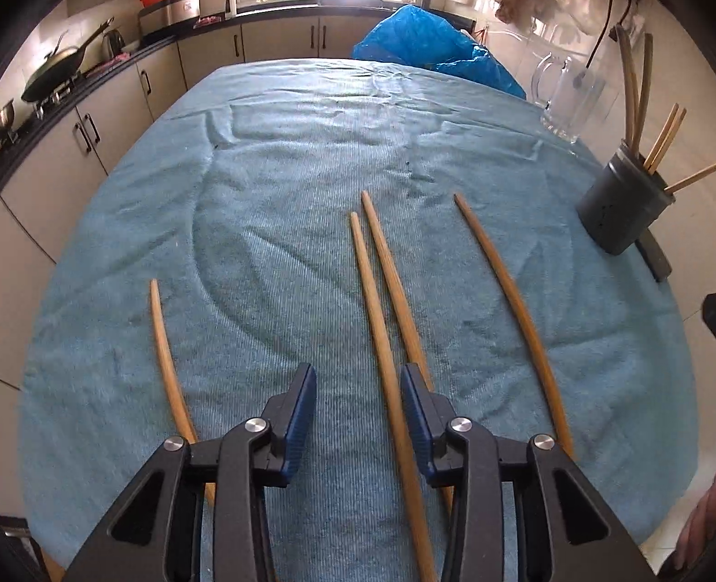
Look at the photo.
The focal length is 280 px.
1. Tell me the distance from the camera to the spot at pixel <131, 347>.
0.118 m
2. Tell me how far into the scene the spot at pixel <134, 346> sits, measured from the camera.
0.118 m
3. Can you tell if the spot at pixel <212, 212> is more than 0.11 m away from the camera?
Yes
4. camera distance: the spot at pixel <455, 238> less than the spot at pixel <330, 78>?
Yes
